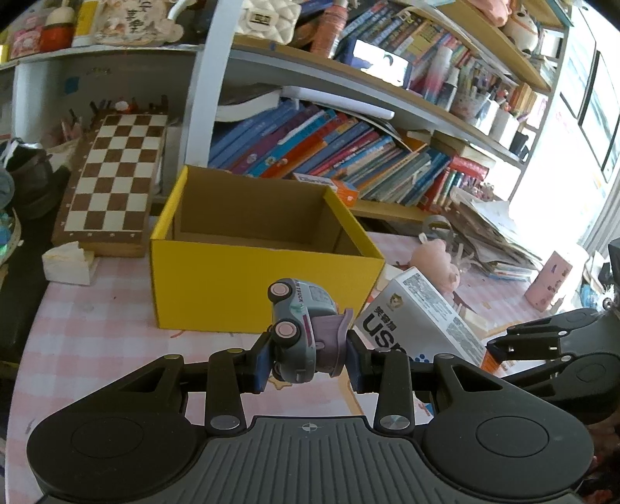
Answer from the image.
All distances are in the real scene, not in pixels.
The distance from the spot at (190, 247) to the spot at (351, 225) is 22 centimeters.
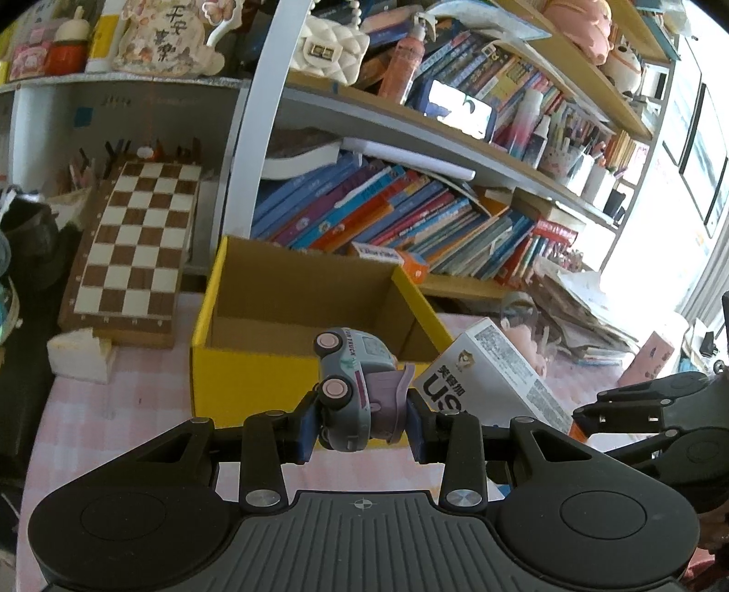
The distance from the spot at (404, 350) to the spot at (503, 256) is 50 centimeters.
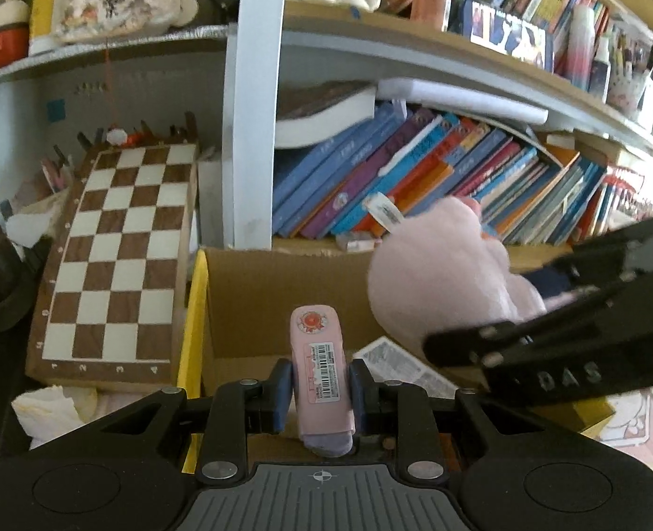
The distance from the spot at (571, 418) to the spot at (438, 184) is 34 centimeters.
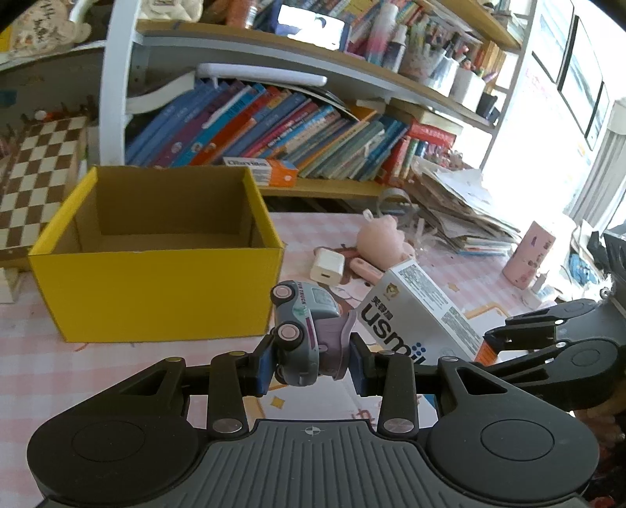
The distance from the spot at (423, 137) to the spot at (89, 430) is 89 centimeters.
